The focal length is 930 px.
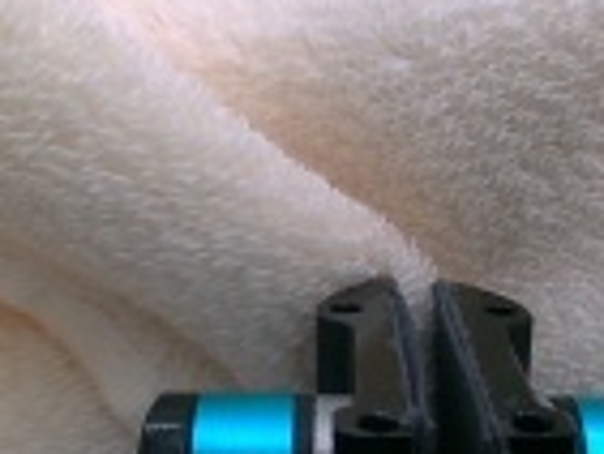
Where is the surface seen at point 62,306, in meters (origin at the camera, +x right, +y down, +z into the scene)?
(-0.028, 0.009, 0.109)

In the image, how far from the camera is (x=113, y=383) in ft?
0.358

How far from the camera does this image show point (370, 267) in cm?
11.5

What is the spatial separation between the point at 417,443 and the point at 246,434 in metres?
0.016

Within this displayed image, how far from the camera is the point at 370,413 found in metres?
0.081

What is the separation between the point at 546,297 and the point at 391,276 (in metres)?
0.020

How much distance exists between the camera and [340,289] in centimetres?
11.3

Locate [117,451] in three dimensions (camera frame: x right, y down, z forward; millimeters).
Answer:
(-22, 27, 108)

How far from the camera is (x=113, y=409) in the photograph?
0.108 metres

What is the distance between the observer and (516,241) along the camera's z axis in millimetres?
119

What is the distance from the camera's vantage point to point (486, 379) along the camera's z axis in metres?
0.086

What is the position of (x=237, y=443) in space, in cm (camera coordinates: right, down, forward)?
(-0.6, 2.0, 8.4)

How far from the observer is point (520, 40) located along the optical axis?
0.115 meters

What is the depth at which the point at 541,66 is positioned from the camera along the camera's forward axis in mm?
114
